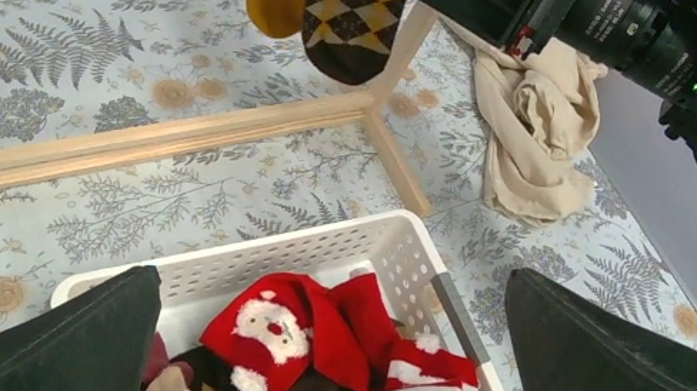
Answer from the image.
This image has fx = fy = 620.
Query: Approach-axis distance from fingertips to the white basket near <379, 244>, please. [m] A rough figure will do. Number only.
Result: 0.25
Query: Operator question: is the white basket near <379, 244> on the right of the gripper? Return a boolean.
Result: true
